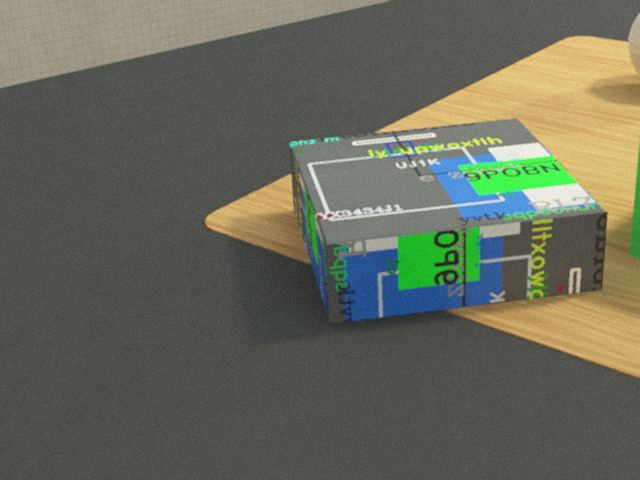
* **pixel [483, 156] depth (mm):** 534
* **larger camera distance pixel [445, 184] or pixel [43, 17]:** pixel [43, 17]
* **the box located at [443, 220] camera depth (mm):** 470
